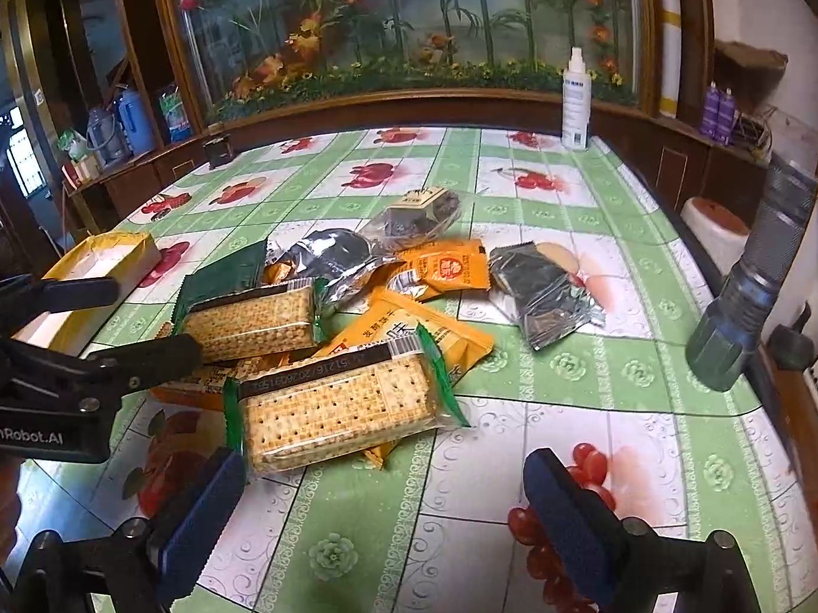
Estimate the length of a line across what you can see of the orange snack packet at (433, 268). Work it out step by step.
Real size ≈ 7.7 cm
Edges: (378, 278), (487, 260)
Size in the image = √((487 − 378)² + (278 − 260)²) = 110 px
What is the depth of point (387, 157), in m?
0.472
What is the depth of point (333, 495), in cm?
16.5
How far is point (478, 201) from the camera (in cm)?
34.6
